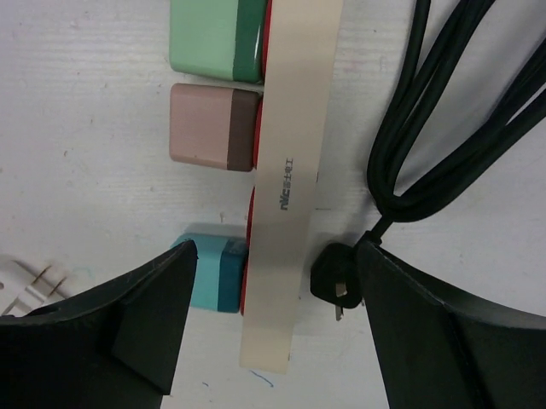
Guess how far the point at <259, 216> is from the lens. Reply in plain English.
The camera is separated from the point at <259, 216> by 16.0 centimeters.

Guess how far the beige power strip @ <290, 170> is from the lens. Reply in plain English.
The camera is separated from the beige power strip @ <290, 170> by 15.2 centimeters.

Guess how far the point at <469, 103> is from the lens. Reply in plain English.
The camera is separated from the point at <469, 103> by 17.8 centimeters.

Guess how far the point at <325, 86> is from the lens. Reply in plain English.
The camera is separated from the point at <325, 86> by 13.8 centimeters.

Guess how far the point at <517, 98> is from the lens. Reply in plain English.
The camera is separated from the point at <517, 98> by 16.0 centimeters.

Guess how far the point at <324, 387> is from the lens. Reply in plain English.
The camera is separated from the point at <324, 387> by 25.4 centimeters.

